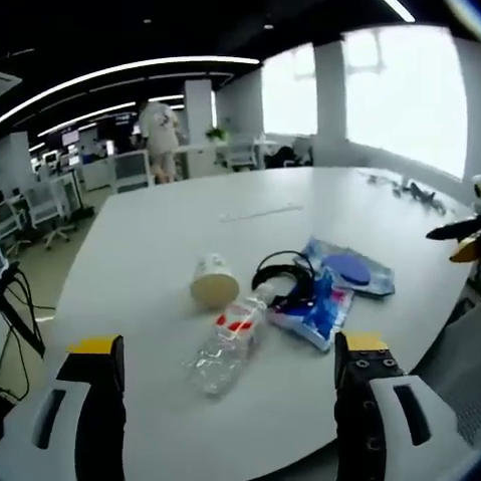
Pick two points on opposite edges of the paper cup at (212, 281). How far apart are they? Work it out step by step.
Actual size ≈ 6.9 cm
Opposite edges: (191, 294), (231, 272)
Size in the image = √((231 - 191)² + (294 - 272)²) = 46 px
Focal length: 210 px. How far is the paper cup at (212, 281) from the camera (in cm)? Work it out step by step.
Depth = focal length · actual size / size in the image = 210 · 6.9 / 46 = 31.5 cm
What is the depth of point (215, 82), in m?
4.752
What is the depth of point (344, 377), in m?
0.069
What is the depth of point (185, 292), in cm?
37.6
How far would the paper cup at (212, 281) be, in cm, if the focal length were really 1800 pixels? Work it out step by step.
Depth = focal length · actual size / size in the image = 1800 · 6.9 / 46 = 270.0 cm
